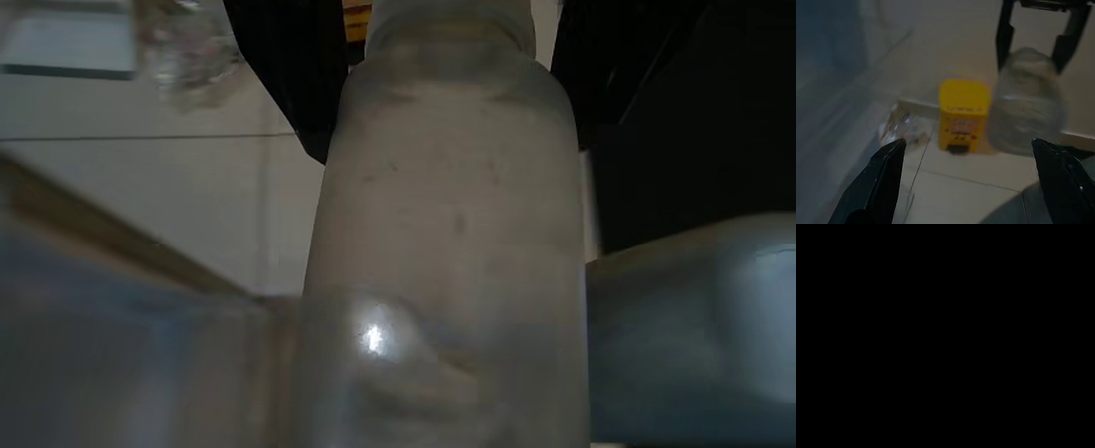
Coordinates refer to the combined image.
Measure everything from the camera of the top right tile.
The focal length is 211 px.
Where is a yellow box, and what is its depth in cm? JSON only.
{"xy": [964, 113], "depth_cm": 86.5}
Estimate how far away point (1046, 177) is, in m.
0.095
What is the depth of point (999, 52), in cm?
19.3
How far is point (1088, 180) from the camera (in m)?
0.075
